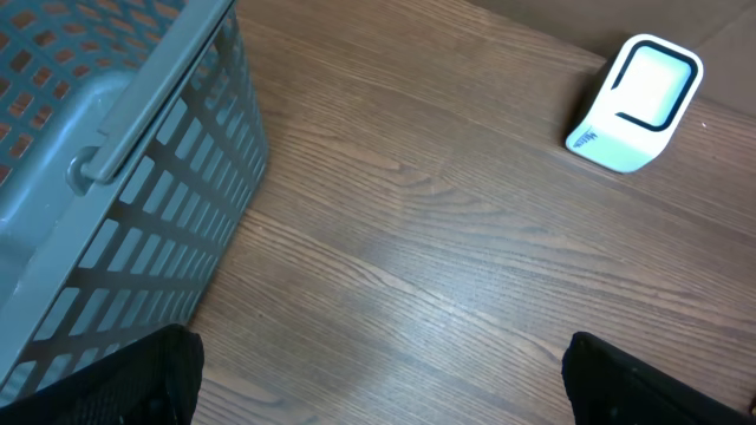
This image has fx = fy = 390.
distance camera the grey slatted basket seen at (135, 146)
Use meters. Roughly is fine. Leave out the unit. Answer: 0.16
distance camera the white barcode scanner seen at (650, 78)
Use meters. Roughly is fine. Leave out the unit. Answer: 0.41
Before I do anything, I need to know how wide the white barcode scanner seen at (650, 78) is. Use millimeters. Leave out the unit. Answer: 93
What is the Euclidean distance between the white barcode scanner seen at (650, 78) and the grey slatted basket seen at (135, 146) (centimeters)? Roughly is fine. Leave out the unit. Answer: 48
